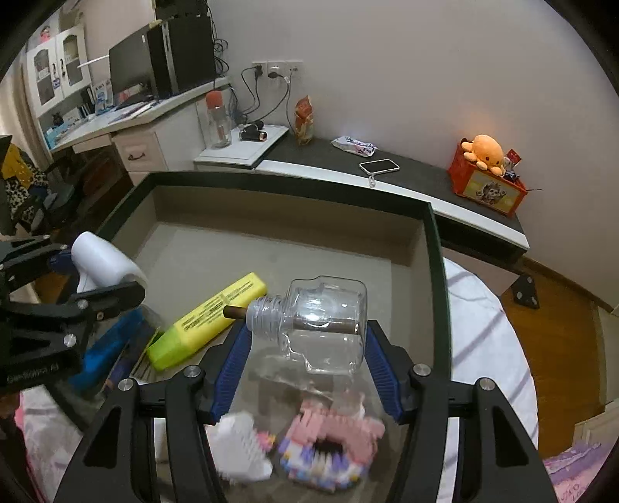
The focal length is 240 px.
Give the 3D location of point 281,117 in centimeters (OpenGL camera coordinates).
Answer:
(-11.1, 70.4, -97.5)

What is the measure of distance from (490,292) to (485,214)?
0.79 metres

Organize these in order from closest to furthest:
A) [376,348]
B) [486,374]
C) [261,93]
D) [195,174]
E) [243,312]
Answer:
1. [376,348]
2. [243,312]
3. [486,374]
4. [195,174]
5. [261,93]

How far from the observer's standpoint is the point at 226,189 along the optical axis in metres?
0.20

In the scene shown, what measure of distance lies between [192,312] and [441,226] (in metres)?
0.87

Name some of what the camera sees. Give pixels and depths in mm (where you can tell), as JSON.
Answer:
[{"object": "pink block toy", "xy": [332, 437], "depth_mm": 102}, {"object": "clear glass bottle", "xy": [329, 321]}, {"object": "yellow highlighter-shaped box", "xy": [209, 321], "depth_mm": 154}, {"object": "phone", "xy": [379, 166], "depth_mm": 862}, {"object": "red box", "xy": [487, 190], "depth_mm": 707}]

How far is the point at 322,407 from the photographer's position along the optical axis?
11.4 cm

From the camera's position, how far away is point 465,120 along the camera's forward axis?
0.69 m

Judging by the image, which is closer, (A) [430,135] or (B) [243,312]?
(B) [243,312]

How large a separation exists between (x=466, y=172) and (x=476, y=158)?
76mm

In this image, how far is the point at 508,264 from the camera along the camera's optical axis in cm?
74.3

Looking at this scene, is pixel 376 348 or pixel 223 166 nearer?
pixel 376 348

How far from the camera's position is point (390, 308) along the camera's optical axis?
176 millimetres

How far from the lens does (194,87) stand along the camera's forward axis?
0.71 m

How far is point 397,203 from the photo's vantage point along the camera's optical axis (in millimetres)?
178

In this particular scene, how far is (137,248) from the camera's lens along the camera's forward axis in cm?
20.8

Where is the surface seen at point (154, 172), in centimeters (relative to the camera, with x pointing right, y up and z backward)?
(-15.9, 9.8, -20.2)

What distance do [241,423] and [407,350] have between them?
11.9cm
